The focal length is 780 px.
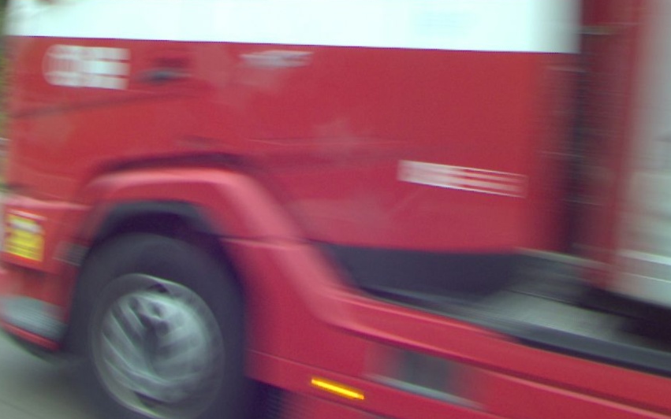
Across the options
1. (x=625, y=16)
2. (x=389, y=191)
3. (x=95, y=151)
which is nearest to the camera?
(x=625, y=16)

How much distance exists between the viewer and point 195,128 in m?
3.38

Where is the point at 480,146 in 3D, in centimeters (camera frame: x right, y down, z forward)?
(51, -22, 280)

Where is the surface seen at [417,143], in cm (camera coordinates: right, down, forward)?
(30, -24, 290)

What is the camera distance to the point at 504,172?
277cm

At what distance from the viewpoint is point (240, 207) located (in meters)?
3.20

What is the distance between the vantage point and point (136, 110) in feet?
11.6

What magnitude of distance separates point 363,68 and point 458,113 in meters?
0.40

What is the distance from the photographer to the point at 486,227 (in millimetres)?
2815

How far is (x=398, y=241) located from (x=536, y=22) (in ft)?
2.99

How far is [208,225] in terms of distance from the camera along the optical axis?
3299mm

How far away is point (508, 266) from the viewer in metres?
2.77

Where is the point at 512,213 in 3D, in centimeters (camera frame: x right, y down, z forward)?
(62, 1, 279)

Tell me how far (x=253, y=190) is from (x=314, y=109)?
17.9 inches

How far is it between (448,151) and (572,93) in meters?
0.47

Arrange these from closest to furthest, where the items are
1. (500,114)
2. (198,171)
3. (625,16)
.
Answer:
(625,16) < (500,114) < (198,171)

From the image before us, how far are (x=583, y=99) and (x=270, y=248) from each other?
5.30 ft

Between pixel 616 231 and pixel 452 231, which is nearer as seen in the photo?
pixel 616 231

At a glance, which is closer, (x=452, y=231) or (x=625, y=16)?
(x=625, y=16)

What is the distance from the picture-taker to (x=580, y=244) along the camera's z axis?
268cm

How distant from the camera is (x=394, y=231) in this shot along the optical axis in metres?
2.99

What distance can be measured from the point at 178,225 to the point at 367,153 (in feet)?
3.26

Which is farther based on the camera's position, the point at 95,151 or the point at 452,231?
the point at 95,151
